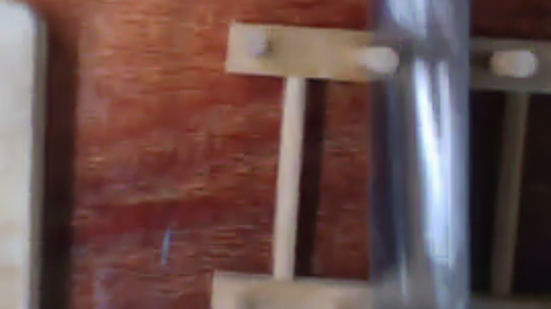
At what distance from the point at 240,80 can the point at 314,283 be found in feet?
0.315

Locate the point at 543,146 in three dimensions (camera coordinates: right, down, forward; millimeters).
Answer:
(118, -4, 420)

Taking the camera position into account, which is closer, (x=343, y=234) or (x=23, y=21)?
(x=23, y=21)

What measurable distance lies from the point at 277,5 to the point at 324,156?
0.232 feet

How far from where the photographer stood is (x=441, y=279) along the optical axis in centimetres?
33.5

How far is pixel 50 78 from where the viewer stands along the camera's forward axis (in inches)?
16.14

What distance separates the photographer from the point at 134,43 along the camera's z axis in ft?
1.344

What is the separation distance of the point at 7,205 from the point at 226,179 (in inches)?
3.84

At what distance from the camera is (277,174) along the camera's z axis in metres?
0.415

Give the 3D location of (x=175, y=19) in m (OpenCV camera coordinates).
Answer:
(-0.045, -0.060, 0.409)

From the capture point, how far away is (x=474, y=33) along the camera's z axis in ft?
1.356

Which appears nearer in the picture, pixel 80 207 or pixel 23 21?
pixel 23 21

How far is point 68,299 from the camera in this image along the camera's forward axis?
1.374 ft

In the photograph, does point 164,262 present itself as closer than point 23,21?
No

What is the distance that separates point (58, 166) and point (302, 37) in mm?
124

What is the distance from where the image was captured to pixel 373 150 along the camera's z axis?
41.4 centimetres

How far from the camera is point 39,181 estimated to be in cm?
40.4

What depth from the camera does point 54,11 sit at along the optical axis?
0.407 metres

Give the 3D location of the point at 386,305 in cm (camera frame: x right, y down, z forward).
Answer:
(4.6, 6.3, 39.0)

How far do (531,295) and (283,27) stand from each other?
0.162 m

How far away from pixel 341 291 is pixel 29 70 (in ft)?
0.545
